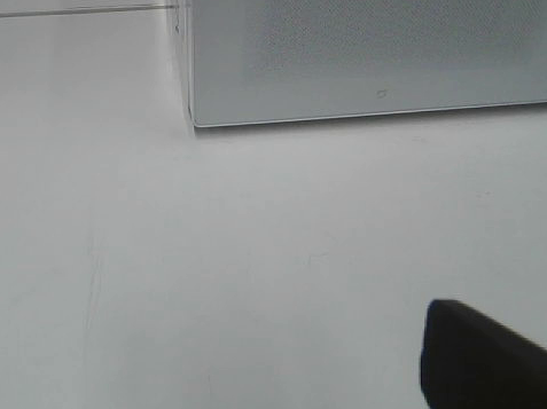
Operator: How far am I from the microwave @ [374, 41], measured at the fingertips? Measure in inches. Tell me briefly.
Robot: 16.3 inches, roughly.
